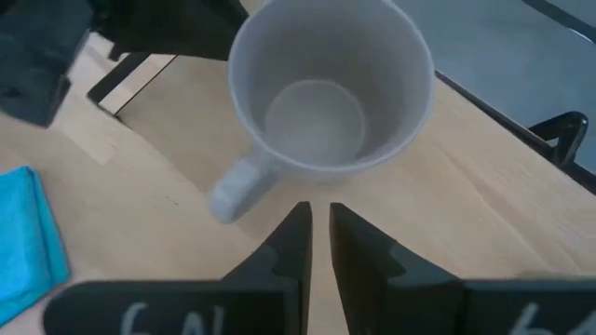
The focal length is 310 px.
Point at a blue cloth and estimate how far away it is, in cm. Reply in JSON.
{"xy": [33, 264], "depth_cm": 32.7}
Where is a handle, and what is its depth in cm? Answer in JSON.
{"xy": [247, 181], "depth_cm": 14.7}
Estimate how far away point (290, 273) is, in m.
0.061
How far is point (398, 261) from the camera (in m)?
0.065
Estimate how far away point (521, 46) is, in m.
1.348
